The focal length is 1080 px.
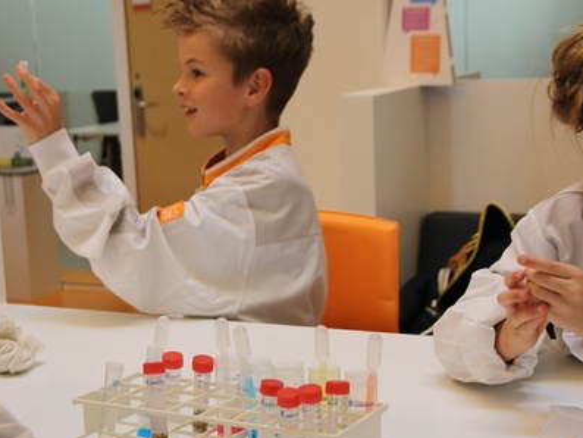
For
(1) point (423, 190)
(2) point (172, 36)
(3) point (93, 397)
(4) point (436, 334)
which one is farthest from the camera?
(2) point (172, 36)

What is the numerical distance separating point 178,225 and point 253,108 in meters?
0.33

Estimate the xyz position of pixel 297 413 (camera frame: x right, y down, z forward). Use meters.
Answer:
(0.01, 0.21, 1.15)

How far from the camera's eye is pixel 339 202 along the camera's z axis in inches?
163

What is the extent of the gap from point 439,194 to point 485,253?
109 centimetres

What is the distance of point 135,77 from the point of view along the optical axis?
204 inches

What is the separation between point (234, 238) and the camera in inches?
75.9

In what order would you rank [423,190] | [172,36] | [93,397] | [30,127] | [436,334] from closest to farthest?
1. [93,397]
2. [436,334]
3. [30,127]
4. [423,190]
5. [172,36]

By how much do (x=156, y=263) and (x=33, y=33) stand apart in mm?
3835

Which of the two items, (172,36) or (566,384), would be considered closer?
(566,384)

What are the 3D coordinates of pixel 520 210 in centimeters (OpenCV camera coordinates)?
(81, -3, 388)

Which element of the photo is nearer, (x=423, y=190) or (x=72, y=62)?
(x=423, y=190)

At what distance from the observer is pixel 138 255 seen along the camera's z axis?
1860 mm

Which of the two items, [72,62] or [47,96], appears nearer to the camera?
[47,96]

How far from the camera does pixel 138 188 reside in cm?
527

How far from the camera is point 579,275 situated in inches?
53.4

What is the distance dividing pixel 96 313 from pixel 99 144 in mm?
3492

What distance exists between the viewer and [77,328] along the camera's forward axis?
73.5 inches

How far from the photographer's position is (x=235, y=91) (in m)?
2.08

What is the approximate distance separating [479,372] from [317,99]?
2731 mm

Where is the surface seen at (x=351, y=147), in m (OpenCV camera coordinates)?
(0.19, -0.23, 3.47)

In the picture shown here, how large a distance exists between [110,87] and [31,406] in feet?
12.9

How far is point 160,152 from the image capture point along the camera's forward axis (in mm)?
5211
